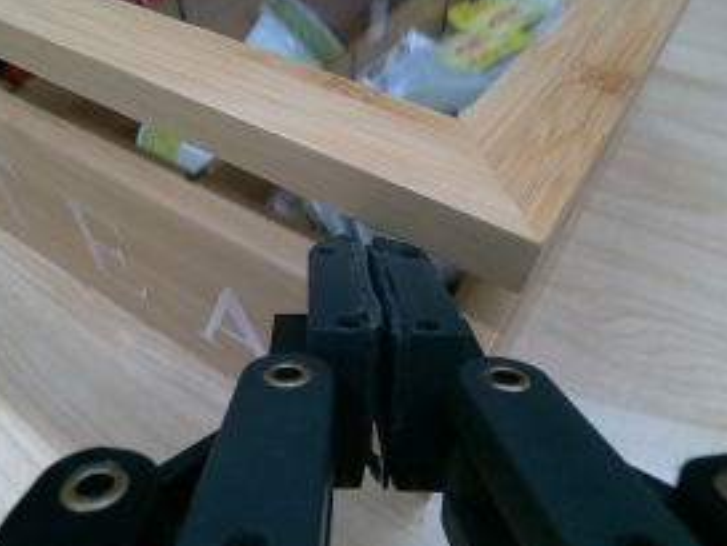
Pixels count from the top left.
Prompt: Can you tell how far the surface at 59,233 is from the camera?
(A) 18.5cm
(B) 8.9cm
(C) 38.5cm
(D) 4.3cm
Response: A

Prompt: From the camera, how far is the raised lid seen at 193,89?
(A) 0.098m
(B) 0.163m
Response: A

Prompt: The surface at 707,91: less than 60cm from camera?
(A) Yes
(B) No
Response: A

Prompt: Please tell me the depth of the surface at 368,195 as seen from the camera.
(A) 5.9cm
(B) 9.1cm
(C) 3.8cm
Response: B

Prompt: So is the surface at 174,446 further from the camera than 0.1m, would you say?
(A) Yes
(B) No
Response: A

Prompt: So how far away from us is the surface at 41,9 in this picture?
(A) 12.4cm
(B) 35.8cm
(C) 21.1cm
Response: A

